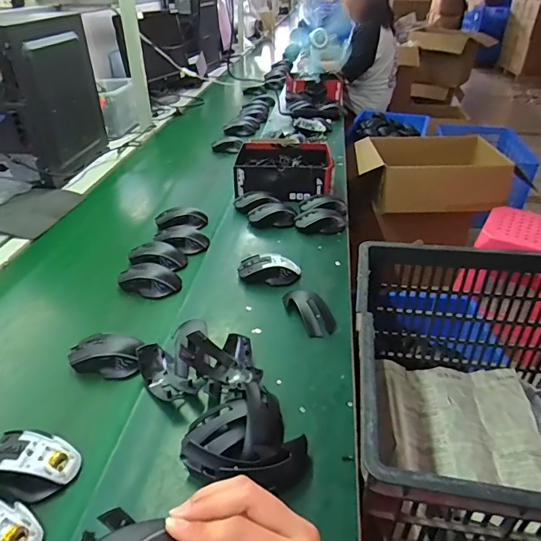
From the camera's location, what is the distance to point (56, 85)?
112.7 cm

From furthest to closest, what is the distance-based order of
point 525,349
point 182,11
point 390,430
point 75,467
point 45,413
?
point 182,11 → point 525,349 → point 390,430 → point 45,413 → point 75,467

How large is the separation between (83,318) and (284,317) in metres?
0.36

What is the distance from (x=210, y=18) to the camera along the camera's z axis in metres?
2.45

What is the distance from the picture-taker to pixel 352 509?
49.9cm

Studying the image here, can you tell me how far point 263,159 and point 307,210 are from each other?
10.03 inches

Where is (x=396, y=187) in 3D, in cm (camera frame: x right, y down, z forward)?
(49.0, -32.4, 170.9)

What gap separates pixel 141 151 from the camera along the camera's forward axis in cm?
149.0

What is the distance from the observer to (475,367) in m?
0.93

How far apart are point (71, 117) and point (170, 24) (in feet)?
3.20

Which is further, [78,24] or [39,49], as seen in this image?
[78,24]

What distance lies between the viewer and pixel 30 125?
1.08 metres

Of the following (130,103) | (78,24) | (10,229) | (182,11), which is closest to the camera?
(10,229)

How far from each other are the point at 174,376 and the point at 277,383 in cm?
15.1

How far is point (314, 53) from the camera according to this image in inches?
85.02

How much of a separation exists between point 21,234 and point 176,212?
35.0 centimetres

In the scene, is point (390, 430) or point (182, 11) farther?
point (182, 11)

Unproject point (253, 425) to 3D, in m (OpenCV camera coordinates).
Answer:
(-0.021, 0.185, 0.524)

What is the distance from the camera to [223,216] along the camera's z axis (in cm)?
105.3

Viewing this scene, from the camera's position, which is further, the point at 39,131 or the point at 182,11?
the point at 182,11

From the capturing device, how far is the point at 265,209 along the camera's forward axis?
102.4cm

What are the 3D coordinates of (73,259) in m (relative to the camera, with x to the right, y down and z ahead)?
(-0.419, -0.024, 0.929)

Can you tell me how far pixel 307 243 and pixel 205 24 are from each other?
197.6 cm
